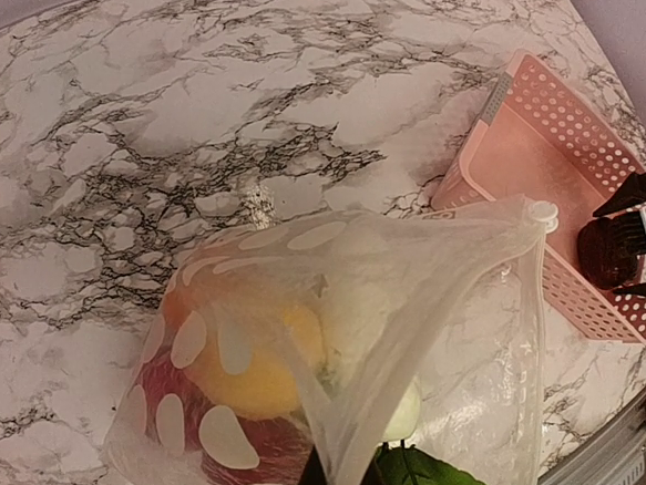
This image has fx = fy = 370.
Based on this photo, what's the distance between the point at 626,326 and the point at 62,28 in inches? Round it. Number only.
28

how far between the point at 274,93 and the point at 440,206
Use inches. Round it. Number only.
8

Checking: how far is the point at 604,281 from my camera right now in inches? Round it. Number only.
13

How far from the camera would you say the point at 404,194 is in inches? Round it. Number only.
14

